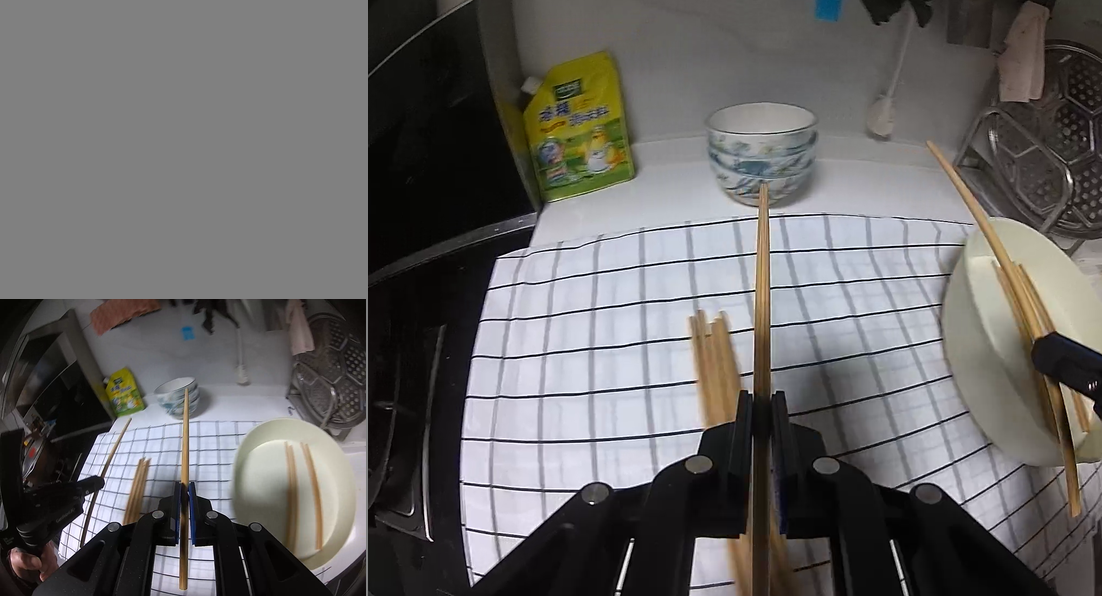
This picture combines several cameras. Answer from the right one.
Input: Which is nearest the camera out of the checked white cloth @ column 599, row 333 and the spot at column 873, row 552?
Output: the spot at column 873, row 552
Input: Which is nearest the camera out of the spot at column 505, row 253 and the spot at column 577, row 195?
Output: the spot at column 505, row 253
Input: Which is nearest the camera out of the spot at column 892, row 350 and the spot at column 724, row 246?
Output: the spot at column 892, row 350
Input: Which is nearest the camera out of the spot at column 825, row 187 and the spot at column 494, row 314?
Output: the spot at column 494, row 314
